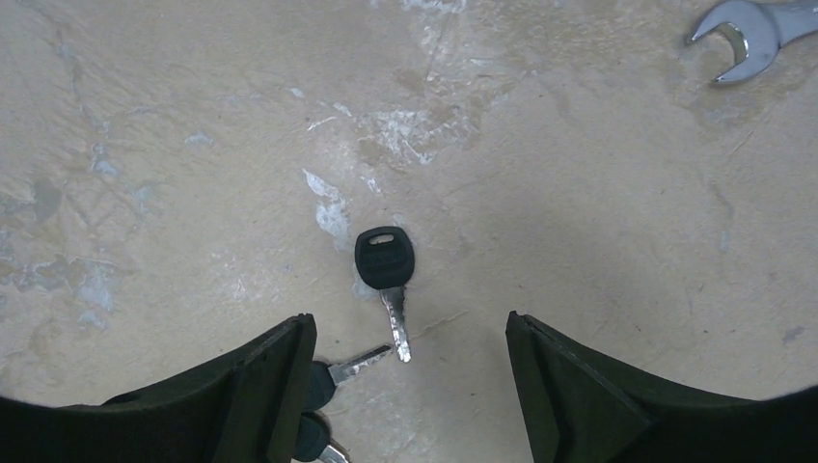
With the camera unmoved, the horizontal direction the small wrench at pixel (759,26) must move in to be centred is left.
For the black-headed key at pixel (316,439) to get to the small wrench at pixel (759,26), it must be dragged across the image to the right.
